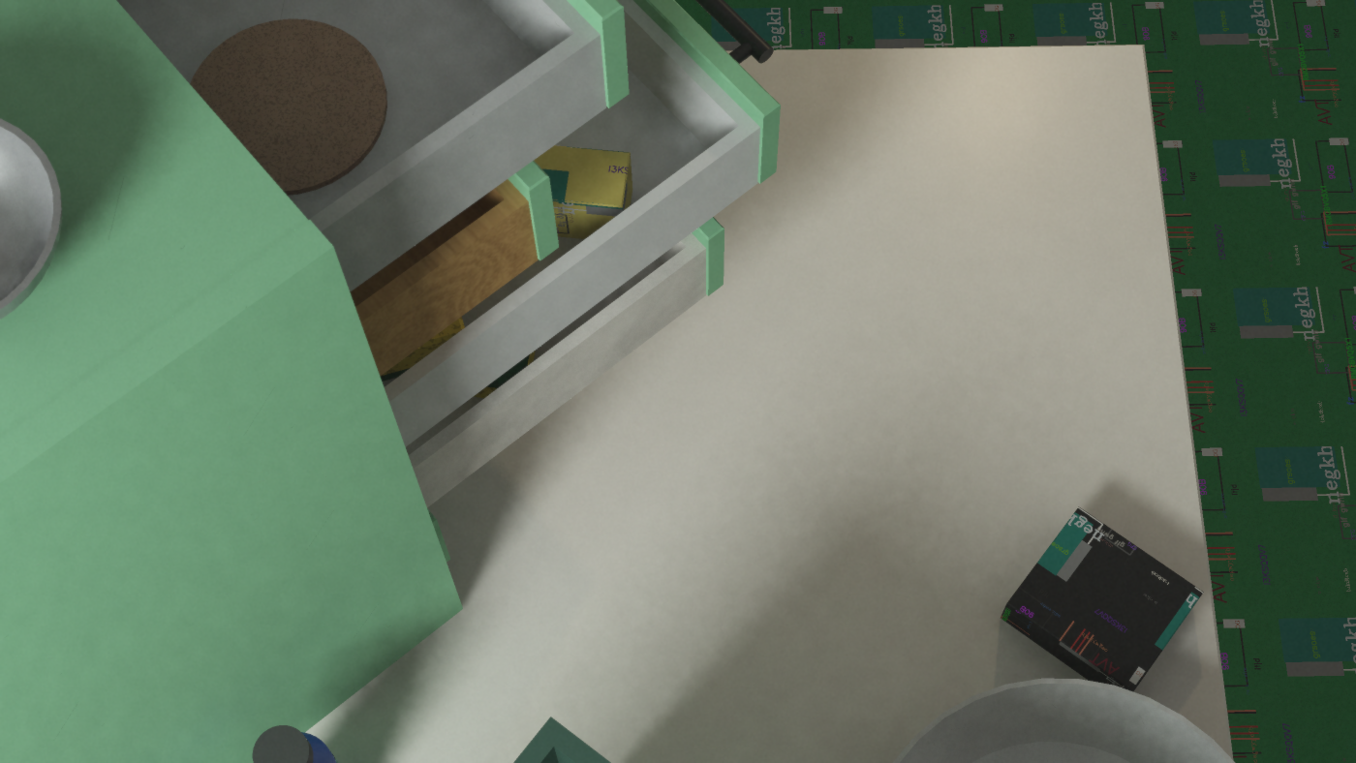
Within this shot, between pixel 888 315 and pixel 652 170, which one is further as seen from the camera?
pixel 888 315

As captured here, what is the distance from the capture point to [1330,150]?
2297 millimetres

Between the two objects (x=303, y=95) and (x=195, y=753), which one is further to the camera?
(x=195, y=753)

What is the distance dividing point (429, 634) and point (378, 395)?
12.98 inches

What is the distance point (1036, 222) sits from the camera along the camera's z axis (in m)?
1.333

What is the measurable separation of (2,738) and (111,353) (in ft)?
0.795

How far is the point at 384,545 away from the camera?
1065mm

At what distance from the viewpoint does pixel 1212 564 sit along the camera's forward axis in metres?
2.095

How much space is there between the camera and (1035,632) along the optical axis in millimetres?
1200

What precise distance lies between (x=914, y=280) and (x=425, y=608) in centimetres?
38.8

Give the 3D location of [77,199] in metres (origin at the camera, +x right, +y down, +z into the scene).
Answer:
(-0.242, -0.073, 0.809)

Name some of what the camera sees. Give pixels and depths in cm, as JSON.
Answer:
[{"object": "box", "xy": [1100, 603], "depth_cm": 119.3}]

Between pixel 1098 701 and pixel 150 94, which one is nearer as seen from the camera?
pixel 150 94

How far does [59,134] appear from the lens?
821mm

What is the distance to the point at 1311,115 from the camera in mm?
2316

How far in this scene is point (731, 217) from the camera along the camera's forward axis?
52.63 inches

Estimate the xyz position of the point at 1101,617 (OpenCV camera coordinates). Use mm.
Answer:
(251, 140, 1189)

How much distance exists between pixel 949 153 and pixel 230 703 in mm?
602
